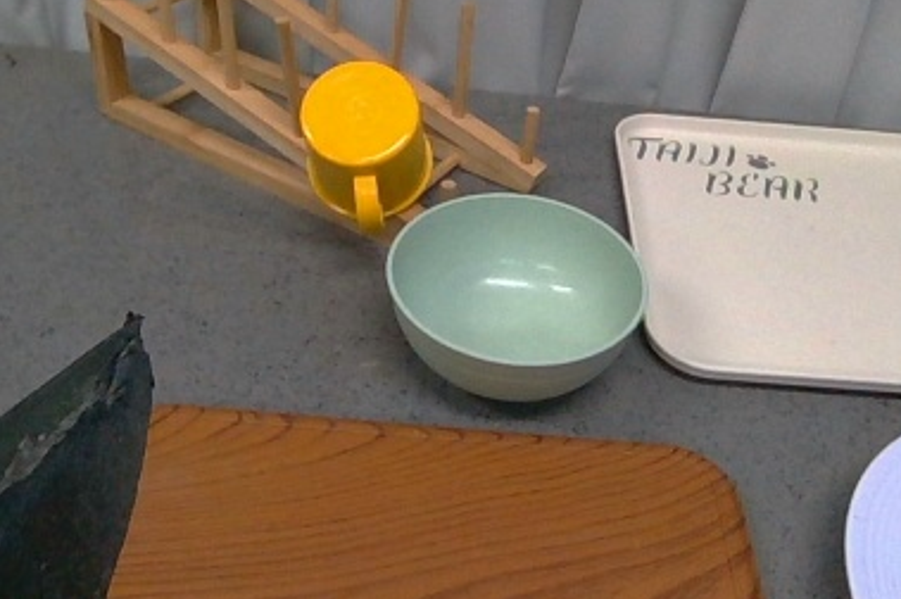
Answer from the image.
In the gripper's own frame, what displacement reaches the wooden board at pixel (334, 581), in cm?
left: 5.7cm, down: 26.6cm, forward: 18.1cm
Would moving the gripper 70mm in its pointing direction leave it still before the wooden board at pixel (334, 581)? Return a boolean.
true
